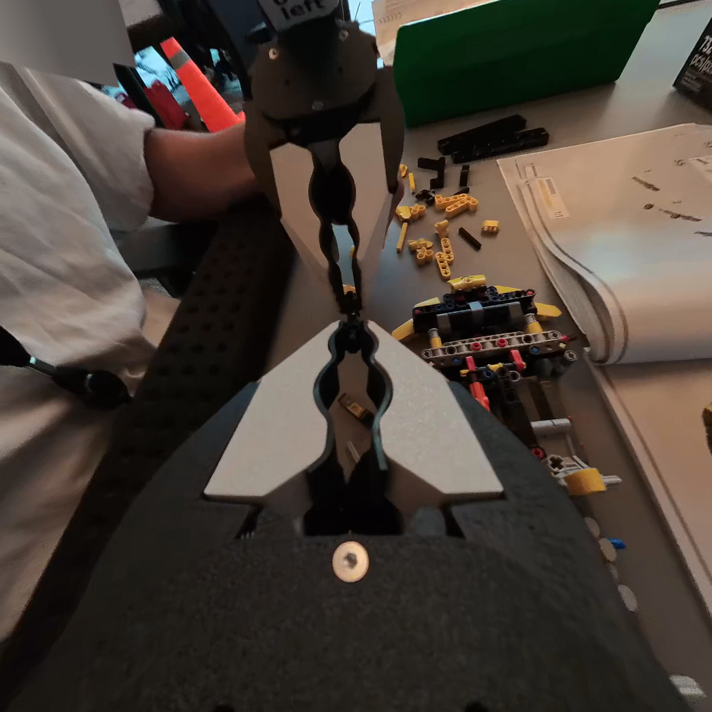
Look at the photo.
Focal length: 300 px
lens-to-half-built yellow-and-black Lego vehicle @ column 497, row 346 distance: 7.7 inches
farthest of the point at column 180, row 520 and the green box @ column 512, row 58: the green box @ column 512, row 58
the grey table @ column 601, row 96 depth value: 14.4 inches
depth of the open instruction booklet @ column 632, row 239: 9.4 inches
